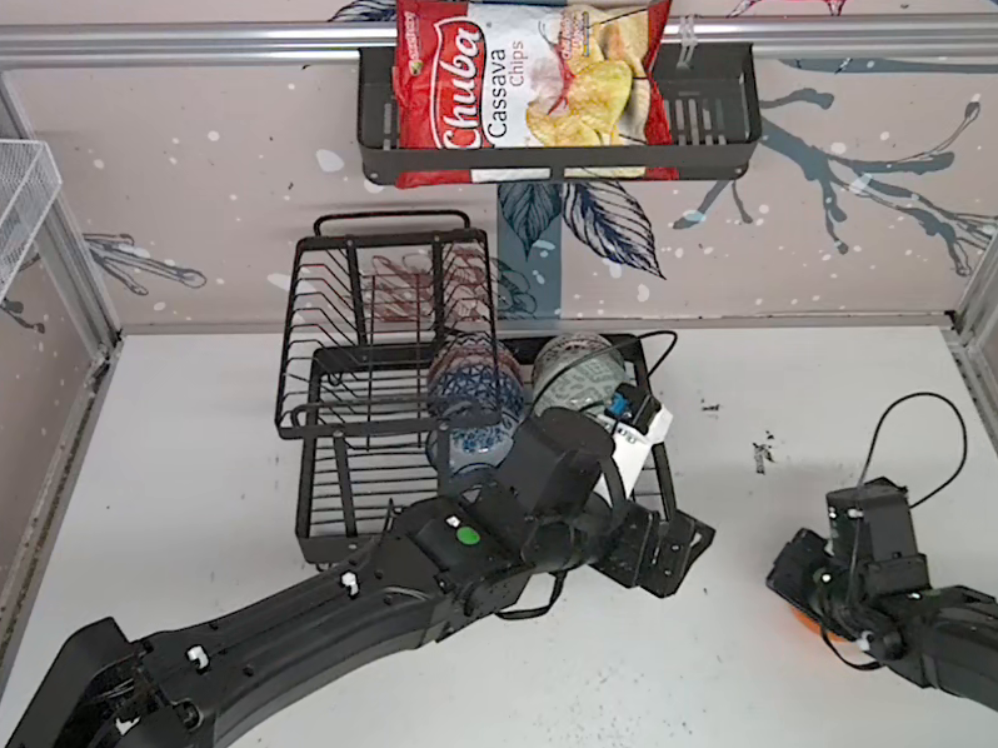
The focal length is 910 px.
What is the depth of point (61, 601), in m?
0.99
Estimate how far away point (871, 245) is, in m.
1.22
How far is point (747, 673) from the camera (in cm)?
92.8
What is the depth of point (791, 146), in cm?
110.1
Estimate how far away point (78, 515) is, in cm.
106.3
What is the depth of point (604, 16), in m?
0.89
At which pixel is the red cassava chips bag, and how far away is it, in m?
(470, 74), 0.907 m
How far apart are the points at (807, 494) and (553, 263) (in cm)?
44.1
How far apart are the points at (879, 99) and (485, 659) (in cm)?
77.6
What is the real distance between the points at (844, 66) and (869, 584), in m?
0.61
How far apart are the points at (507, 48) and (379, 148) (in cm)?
17.1
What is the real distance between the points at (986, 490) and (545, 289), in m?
0.60
